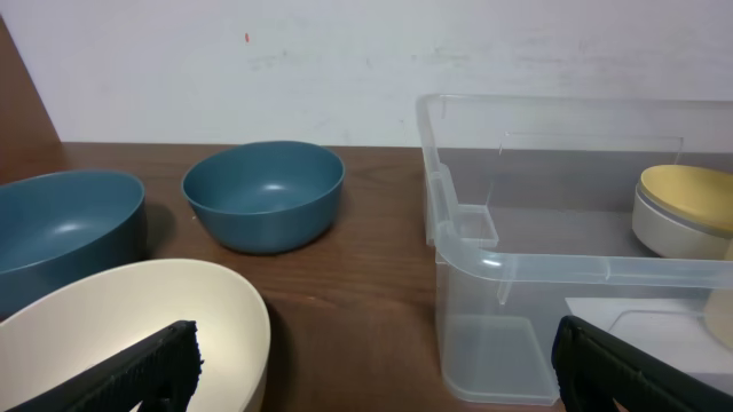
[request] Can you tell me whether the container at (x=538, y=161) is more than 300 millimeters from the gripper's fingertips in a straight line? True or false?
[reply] True.
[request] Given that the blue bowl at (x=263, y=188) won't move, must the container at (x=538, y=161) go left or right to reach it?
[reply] Left.
